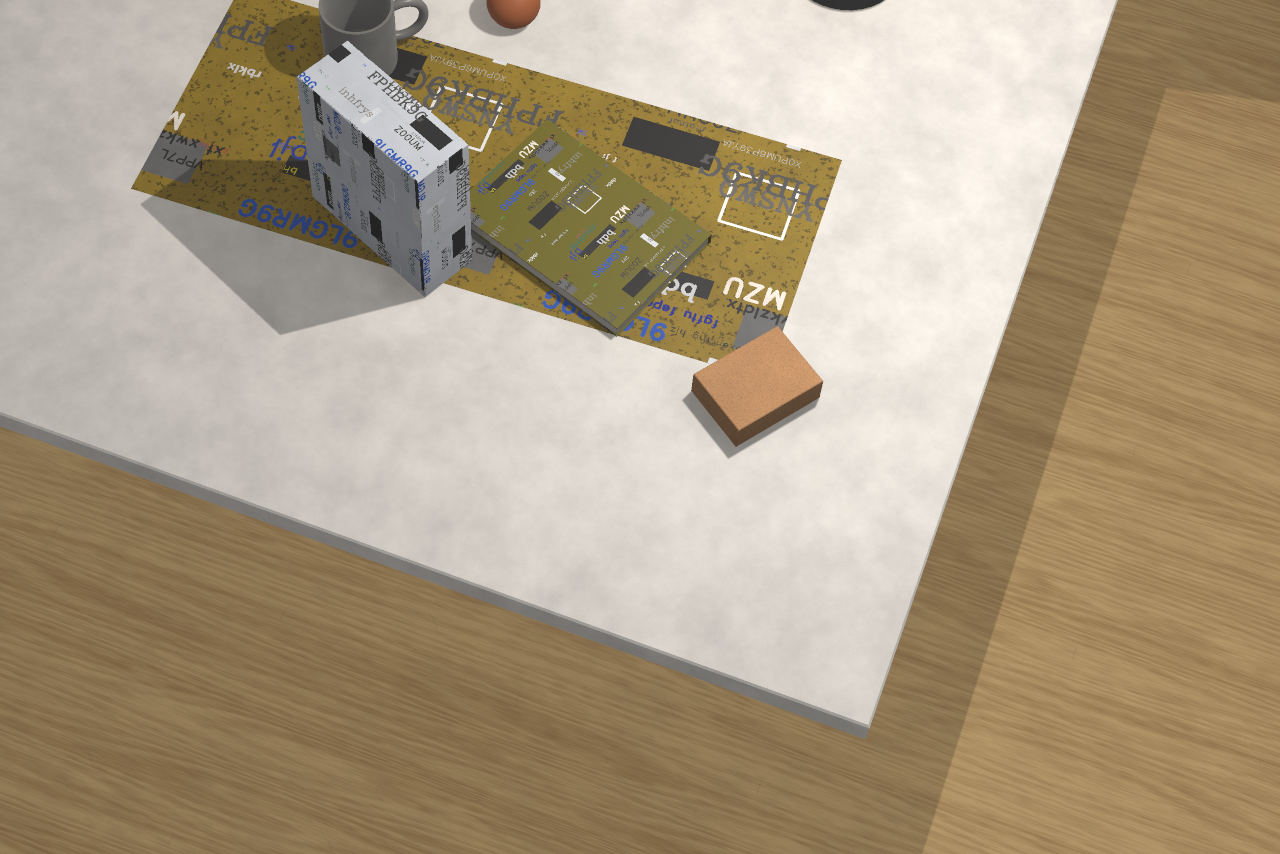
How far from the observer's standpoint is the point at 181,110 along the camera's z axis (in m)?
2.257

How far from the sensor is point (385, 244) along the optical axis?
214.9 centimetres

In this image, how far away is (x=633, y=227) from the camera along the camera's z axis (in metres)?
2.195

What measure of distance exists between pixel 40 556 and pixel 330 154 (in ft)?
3.247

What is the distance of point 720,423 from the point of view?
2.099 metres

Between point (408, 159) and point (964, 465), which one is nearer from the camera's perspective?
point (408, 159)

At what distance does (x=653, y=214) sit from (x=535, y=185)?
0.122 m

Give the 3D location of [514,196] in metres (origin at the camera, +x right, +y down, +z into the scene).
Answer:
(-0.125, -0.229, 2.206)

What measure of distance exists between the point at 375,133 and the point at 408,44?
323mm

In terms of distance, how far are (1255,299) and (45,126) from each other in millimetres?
1736

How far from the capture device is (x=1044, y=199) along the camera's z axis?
2256mm

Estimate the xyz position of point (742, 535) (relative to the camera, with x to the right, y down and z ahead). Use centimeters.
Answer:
(9.5, 10.0, 205.1)

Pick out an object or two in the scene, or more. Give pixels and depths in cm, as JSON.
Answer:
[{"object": "book", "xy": [583, 227], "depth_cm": 219.2}, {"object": "mug", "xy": [368, 27], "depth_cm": 231.2}]

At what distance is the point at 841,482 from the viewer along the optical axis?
82.03 inches

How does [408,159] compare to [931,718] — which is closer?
[408,159]

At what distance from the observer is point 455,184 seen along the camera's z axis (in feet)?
6.731

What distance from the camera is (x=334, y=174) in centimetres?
213.1
